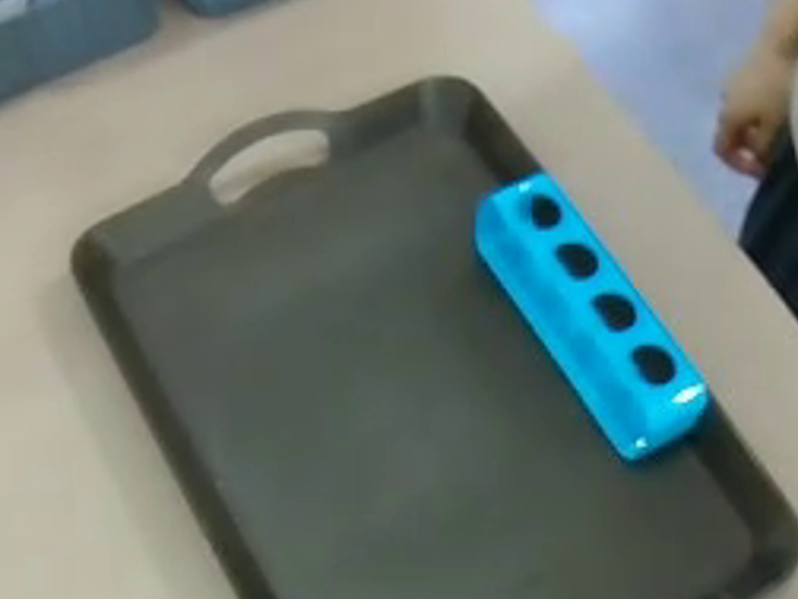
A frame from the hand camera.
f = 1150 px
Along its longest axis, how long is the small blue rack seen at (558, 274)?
17.6 cm
